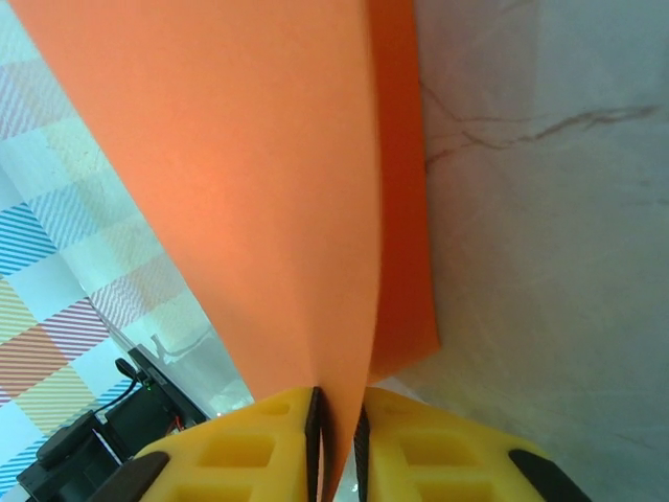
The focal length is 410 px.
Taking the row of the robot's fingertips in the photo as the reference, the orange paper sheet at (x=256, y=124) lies above it.
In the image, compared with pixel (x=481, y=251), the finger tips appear lower.
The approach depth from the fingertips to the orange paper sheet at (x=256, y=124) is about 1.1 centimeters.
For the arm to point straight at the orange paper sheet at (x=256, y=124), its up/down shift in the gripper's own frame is 6.0 centimeters up.
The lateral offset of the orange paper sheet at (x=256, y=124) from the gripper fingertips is 1.5 centimeters to the left.
